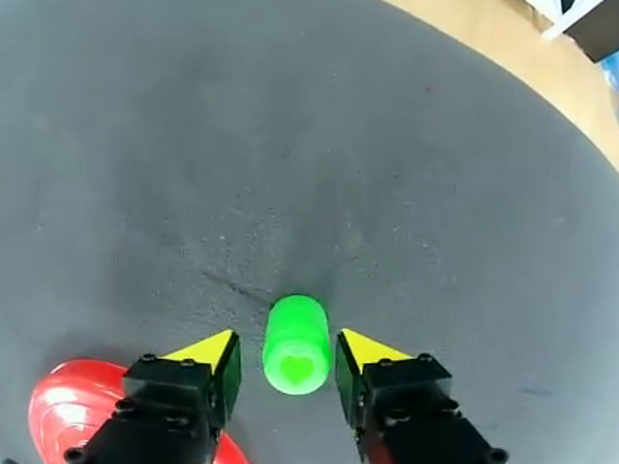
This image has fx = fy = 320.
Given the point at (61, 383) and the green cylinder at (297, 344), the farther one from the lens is the point at (61, 383).
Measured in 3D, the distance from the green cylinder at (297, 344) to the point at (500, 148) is 14.8 centimeters.
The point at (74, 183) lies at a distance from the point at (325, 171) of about 14.2 centimeters.
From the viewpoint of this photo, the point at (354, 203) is 14.7 centimeters away.
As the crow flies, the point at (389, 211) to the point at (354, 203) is 1.8 centimeters.
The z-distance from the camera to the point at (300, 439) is 14.9 centimeters.
